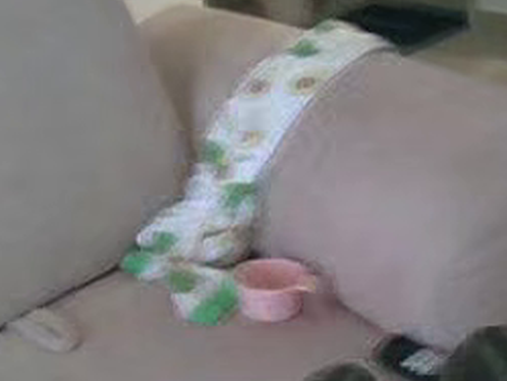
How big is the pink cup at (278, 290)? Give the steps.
Real span ≈ 7.7 cm
Edges: (239, 290), (314, 290)
Apparent span = 314 − 239 = 75 px
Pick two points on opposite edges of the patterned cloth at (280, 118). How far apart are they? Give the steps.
Real span ≈ 38.0 cm
Edges: (173, 293), (340, 22)
Apparent span = √((340 − 173)² + (293 − 22)²) = 318 px
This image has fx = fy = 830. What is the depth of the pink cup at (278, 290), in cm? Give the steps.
Distance from the camera = focal length × real span ÷ apparent span = 830 × 7.7 ÷ 75 = 85.2 cm
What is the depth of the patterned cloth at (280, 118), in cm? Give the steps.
Distance from the camera = focal length × real span ÷ apparent span = 830 × 38.0 ÷ 318 = 99.2 cm
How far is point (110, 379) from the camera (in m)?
0.823
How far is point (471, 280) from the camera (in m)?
0.744
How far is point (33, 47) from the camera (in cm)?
89.8
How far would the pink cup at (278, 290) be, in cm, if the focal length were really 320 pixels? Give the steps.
Distance from the camera = focal length × real span ÷ apparent span = 320 × 7.7 ÷ 75 = 32.9 cm
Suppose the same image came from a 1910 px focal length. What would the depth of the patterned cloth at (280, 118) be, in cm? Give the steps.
Distance from the camera = focal length × real span ÷ apparent span = 1910 × 38.0 ÷ 318 = 228.2 cm
